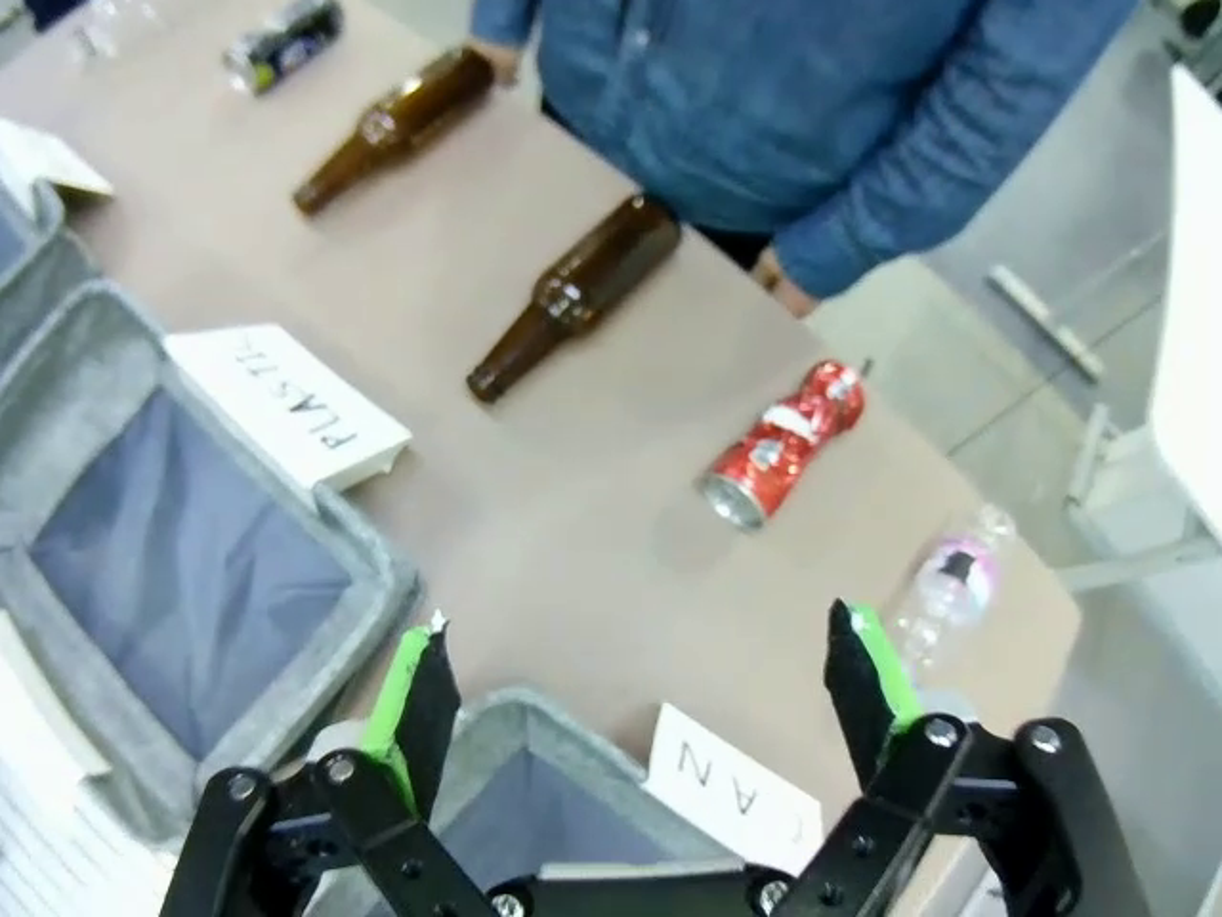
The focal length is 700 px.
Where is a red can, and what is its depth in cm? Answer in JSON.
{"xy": [785, 444], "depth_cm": 44.9}
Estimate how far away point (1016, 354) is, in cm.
191.7
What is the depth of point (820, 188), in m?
0.553
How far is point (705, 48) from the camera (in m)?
0.452
